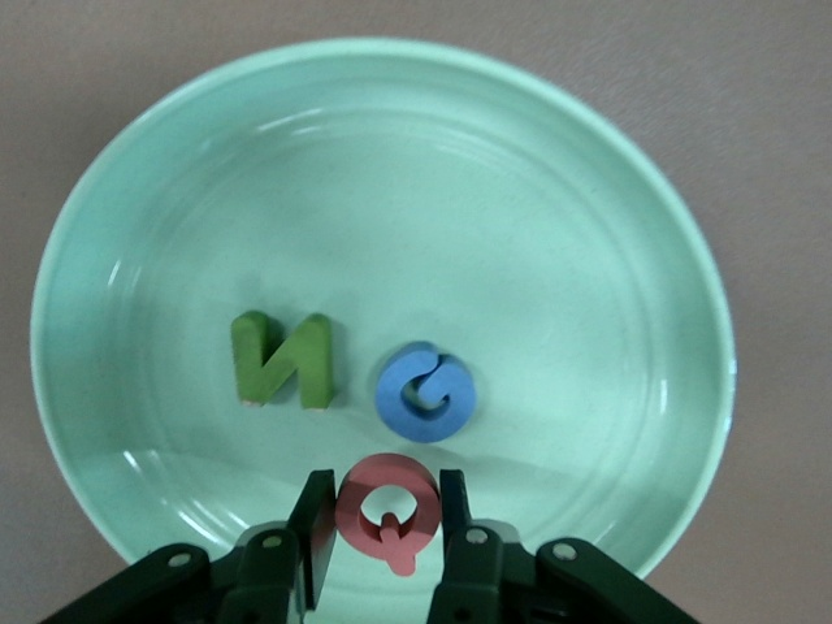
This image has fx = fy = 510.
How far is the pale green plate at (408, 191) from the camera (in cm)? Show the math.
True size ≈ 18.2 cm
Edge pixels: (35, 293), (726, 313)
Size in pixels = sqrt((726 - 35)^2 + (313 - 293)^2) = 691 px
Distance = focal length * true size / size in pixels = 510 * 18.2 / 691 = 13.4 cm
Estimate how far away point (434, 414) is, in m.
0.158
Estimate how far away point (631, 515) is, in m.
0.159
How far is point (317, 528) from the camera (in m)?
0.132
